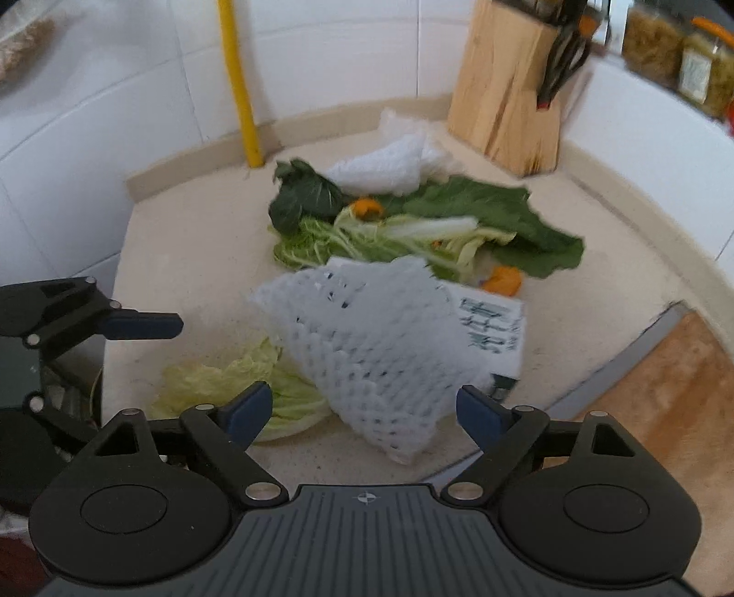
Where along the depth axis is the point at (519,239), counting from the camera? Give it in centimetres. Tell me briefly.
Somewhere near 26.9 cm.
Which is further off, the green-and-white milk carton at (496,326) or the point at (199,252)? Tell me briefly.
The point at (199,252) lies farther out.
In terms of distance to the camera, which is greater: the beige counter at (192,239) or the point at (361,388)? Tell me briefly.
Farther: the beige counter at (192,239)
